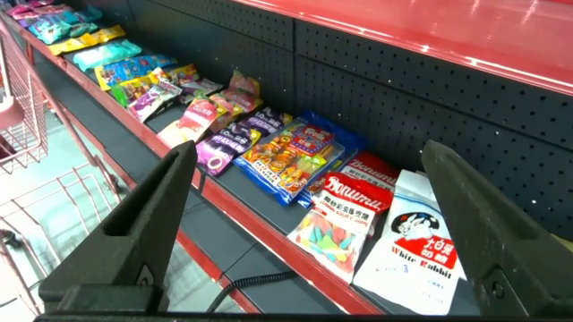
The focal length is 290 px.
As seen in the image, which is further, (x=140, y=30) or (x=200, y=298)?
(x=140, y=30)

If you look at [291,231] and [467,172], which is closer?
[467,172]

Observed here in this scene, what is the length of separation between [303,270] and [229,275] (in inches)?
17.51

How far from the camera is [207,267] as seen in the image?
890 millimetres

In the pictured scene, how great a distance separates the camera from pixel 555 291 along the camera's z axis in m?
0.07

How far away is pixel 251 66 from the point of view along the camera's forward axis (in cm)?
77.9

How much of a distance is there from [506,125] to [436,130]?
4.10 inches

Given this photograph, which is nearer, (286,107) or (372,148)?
(372,148)

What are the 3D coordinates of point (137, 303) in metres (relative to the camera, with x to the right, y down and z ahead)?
(-0.031, 0.030, 0.062)

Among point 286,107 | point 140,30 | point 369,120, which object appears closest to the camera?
point 369,120

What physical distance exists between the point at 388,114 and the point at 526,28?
1.493ft

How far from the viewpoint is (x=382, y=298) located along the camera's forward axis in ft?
1.43

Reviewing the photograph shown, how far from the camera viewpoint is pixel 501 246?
0.08m

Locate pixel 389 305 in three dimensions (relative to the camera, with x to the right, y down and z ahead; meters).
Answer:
(0.149, 0.207, 0.428)

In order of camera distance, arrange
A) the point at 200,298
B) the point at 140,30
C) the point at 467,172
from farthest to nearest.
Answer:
1. the point at 140,30
2. the point at 200,298
3. the point at 467,172

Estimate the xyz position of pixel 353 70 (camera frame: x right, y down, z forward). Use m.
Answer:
(0.131, -0.182, 0.576)

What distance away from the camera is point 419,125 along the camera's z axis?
54.7 centimetres

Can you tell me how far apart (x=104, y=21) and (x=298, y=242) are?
1.33m

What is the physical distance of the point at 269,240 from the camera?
0.53 m

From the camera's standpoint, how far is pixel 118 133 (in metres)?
1.32

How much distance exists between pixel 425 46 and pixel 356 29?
0.04 m

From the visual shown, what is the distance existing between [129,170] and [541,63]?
129.8cm

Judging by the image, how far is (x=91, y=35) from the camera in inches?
45.08
